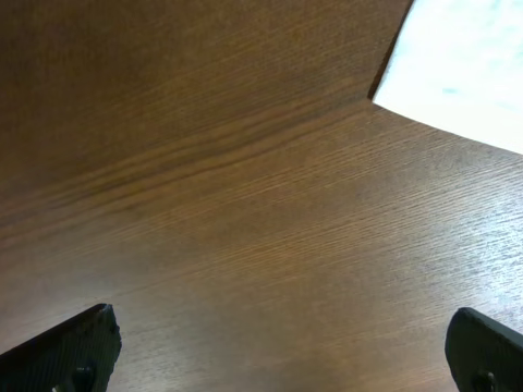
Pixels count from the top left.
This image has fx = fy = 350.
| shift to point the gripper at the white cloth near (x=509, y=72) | 6 in right, 2 in up. |
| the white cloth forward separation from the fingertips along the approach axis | 7 in. |
